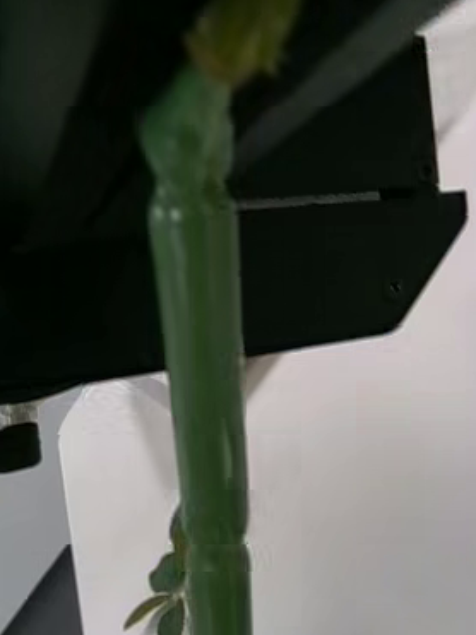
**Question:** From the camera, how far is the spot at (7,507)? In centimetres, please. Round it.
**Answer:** Estimated at 247 centimetres.

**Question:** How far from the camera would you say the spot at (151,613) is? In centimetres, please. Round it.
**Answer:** It's about 50 centimetres away.

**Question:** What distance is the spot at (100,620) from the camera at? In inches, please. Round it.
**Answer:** Somewhere near 22 inches.

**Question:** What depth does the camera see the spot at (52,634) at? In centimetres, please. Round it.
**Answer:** It's about 228 centimetres away.

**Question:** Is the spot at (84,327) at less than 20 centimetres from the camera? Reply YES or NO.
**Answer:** YES.

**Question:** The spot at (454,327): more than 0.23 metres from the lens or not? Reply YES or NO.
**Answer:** YES.

